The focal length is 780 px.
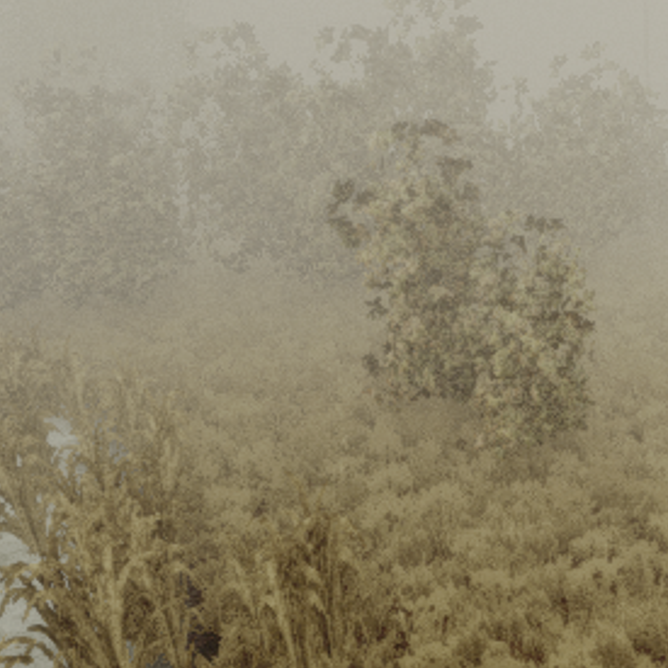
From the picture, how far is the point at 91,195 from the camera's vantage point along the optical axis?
21456 millimetres

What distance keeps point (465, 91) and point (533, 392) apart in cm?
1220

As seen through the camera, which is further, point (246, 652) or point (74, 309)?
point (74, 309)

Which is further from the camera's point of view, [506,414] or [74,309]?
[74,309]

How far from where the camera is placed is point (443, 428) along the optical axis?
428 inches

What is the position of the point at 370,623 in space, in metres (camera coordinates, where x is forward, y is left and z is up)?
(7.88, -0.42, -2.72)

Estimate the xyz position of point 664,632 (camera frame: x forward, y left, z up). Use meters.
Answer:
(6.68, -2.89, -2.58)

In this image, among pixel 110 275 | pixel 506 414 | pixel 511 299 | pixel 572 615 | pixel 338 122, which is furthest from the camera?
pixel 110 275

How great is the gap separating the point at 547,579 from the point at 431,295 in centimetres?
459

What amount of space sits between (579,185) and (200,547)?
43.8 ft

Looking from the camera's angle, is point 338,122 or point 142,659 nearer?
point 142,659

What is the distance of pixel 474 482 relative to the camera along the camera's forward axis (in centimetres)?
937

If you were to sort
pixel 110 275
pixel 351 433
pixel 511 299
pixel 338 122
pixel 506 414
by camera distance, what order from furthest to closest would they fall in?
1. pixel 110 275
2. pixel 338 122
3. pixel 351 433
4. pixel 506 414
5. pixel 511 299

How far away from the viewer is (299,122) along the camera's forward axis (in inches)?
751

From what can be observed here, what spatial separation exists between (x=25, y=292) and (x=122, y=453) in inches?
497

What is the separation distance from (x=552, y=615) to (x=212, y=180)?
660 inches

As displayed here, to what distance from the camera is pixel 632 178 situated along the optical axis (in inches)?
784

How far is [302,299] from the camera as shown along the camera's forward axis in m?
19.8

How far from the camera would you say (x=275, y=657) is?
6.98m

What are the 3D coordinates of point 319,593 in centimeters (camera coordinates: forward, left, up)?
(706, 5, -216)

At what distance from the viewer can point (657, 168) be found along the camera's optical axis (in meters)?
19.8

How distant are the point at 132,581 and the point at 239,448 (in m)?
4.06

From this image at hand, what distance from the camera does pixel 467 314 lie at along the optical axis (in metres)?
10.5
